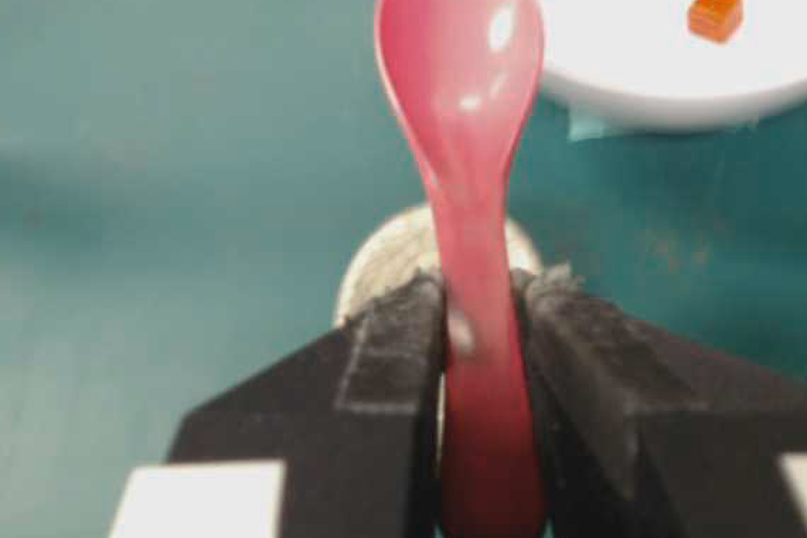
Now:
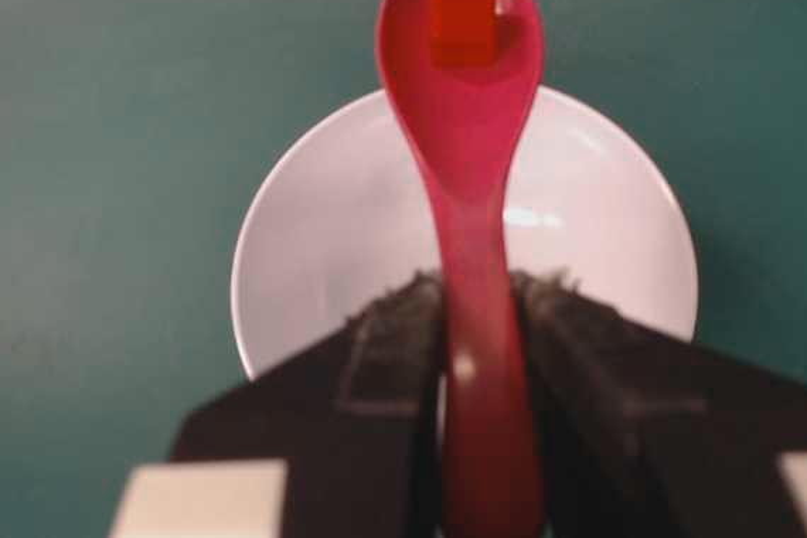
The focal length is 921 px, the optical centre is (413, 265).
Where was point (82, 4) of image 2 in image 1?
out of view
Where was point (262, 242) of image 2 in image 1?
out of view
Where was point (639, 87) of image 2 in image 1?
out of view
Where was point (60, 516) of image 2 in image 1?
[242, 220]
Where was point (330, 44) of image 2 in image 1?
out of view
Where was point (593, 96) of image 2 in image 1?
out of view
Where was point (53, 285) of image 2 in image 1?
[235, 35]
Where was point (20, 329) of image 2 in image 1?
[203, 71]
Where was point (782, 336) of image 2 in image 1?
out of view
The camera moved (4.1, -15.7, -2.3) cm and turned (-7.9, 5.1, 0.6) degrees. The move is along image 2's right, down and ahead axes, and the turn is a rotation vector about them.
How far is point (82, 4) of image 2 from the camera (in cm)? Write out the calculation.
Match in image 1: out of view, so can't triangulate
Estimated depth ≈ 44.6 cm
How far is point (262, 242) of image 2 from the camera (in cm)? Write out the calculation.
Match in image 1: out of view, so can't triangulate
Estimated depth ≈ 32.1 cm
